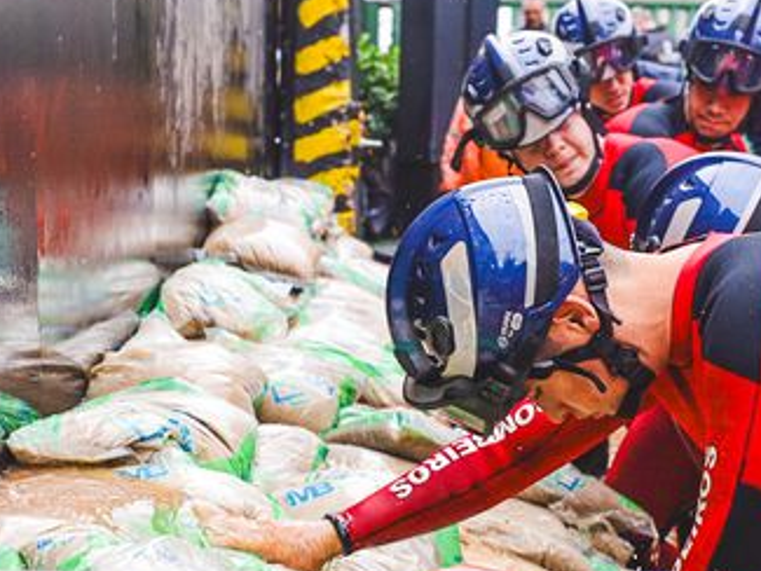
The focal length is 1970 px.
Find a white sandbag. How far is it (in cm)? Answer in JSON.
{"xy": [136, 427], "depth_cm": 278.8}
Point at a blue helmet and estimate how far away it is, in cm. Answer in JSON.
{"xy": [495, 298], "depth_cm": 228.8}
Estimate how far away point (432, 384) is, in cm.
241.2
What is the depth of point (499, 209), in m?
2.328
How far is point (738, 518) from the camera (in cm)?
232.5
